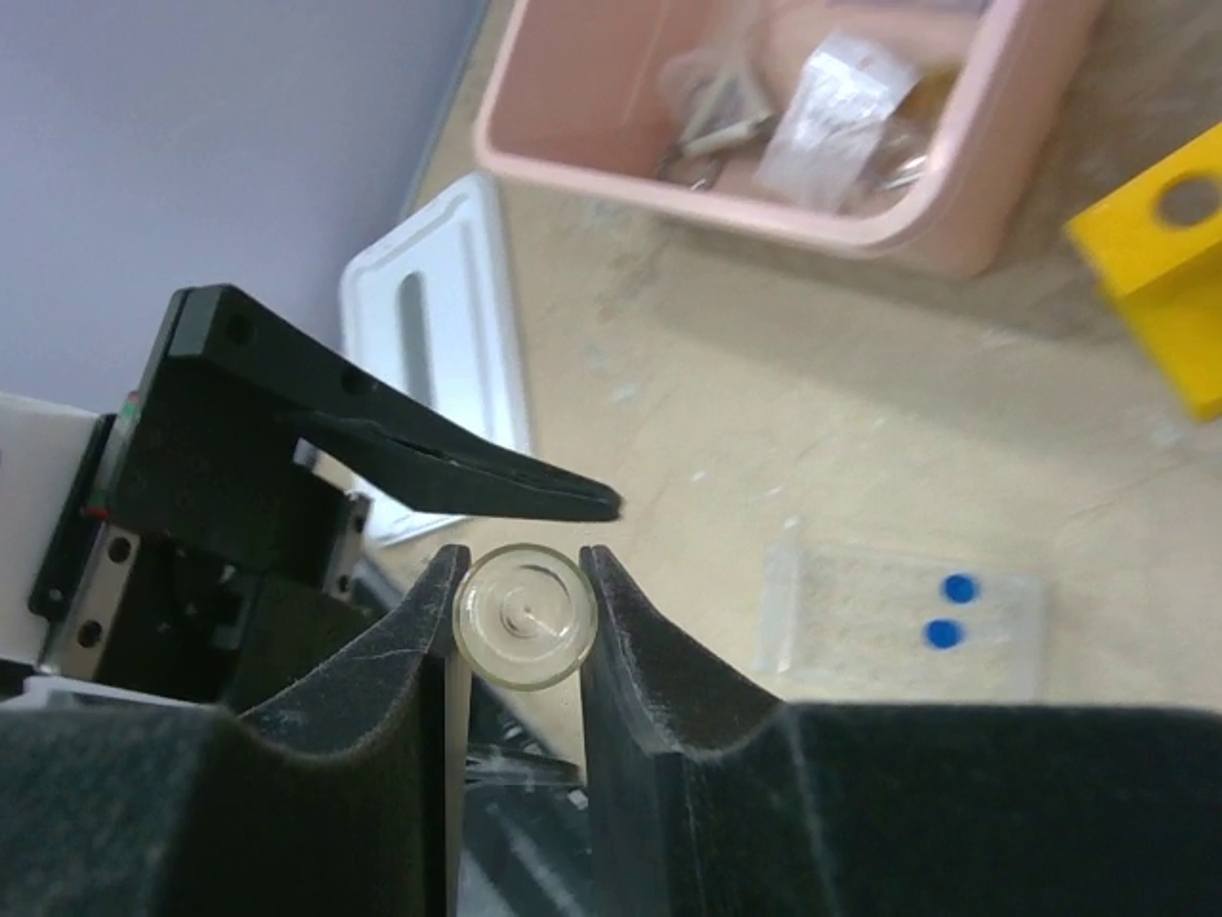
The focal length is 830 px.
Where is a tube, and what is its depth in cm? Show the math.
Pixel: (526, 616)
Endpoints: (525, 543), (525, 690)
Span in the image = 690 − 543 = 147 px
Actual span ≈ 2.0 cm
Depth = focal length × actual span ÷ span in the image = 830 × 2.0 ÷ 147 = 11.3 cm
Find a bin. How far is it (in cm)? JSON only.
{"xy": [779, 163], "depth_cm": 49.2}
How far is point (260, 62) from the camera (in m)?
0.704
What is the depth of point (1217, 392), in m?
0.348
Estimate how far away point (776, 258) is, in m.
0.514
